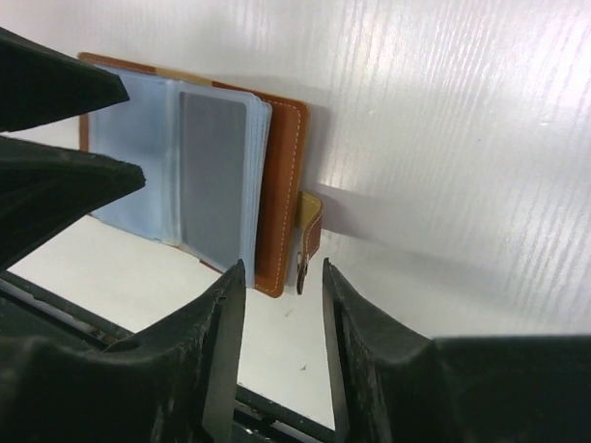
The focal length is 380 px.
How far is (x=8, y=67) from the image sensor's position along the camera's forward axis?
0.520 feet

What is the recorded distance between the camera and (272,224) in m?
0.186

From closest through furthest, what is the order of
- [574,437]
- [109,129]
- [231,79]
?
[574,437]
[231,79]
[109,129]

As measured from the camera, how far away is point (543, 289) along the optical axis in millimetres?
159

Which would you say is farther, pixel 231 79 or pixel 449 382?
pixel 231 79

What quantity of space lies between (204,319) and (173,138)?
13.8 centimetres

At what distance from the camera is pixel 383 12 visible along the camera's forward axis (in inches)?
6.17

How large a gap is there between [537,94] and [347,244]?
0.335 ft

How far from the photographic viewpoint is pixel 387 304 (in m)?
0.191

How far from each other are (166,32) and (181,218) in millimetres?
101

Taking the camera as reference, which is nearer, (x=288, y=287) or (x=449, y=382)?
(x=449, y=382)

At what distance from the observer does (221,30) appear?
0.189 metres

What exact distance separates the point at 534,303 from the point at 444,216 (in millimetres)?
54

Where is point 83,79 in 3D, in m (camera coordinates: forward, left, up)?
(0.178, 0.100, 0.067)

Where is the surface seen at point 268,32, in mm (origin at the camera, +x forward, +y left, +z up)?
(179, 13, 90)

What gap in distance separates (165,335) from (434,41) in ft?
0.481

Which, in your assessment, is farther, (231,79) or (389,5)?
(231,79)

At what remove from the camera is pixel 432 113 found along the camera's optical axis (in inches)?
6.27

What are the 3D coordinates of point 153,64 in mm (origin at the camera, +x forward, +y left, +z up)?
(211, 80, 88)

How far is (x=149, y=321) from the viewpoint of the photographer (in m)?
0.273

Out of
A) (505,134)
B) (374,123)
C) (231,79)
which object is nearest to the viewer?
(505,134)

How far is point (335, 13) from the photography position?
0.165 m

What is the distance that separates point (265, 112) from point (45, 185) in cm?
9.1
